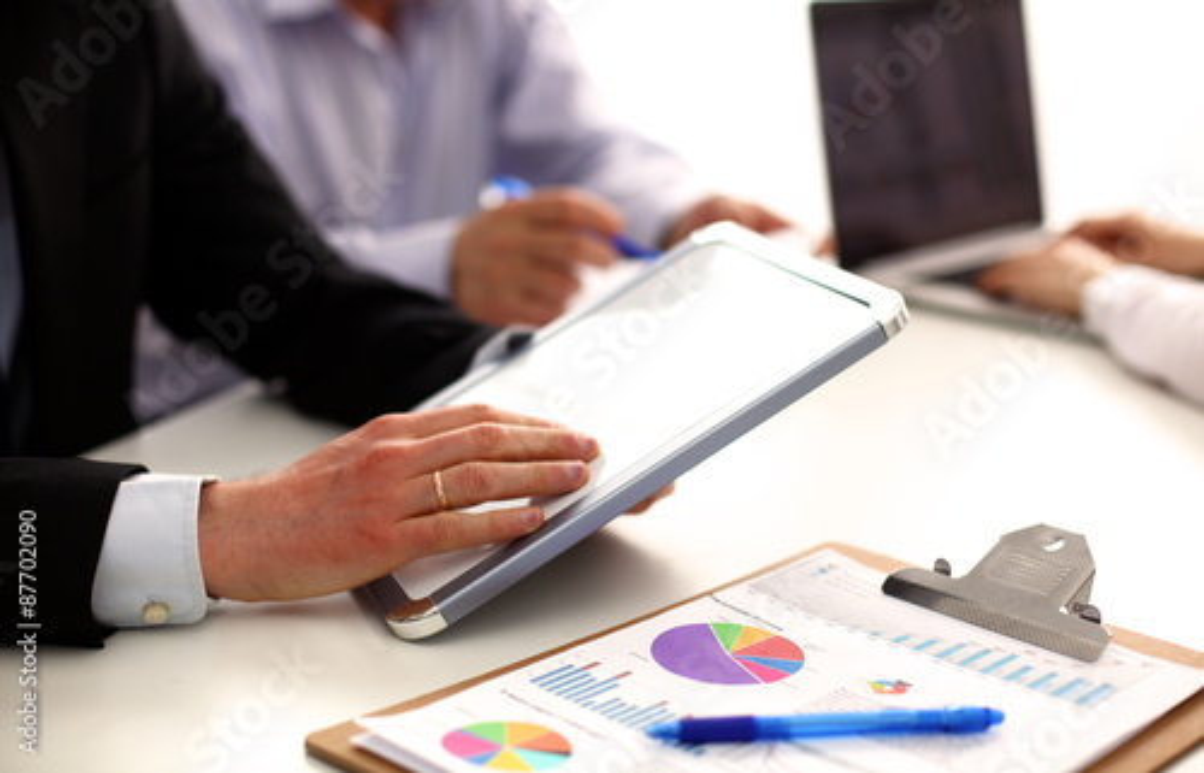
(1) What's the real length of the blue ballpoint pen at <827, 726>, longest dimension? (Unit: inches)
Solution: ~4.9 in.
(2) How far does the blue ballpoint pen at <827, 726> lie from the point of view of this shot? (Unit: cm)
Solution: ~74.2 cm.
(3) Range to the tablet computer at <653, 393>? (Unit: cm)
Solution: ~90.8 cm.
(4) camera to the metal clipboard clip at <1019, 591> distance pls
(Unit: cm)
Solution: ~84.4 cm.
